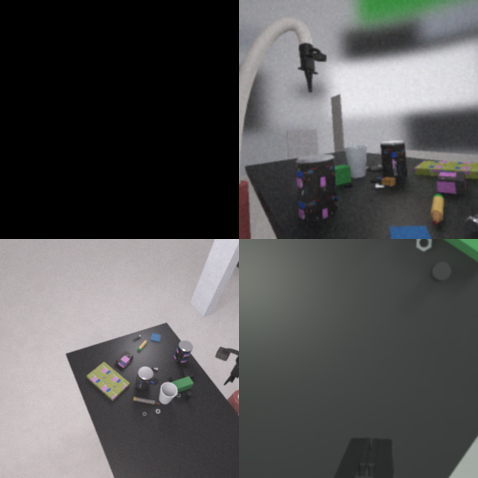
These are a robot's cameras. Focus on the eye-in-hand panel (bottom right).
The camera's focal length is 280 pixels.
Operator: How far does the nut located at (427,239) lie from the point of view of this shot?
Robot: 0.360 meters
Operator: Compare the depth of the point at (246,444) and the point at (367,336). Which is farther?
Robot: The point at (246,444)
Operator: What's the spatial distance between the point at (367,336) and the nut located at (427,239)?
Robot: 0.159 meters
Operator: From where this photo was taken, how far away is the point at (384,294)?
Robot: 0.397 meters
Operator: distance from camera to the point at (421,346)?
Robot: 0.407 meters
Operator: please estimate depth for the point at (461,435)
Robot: 0.431 meters
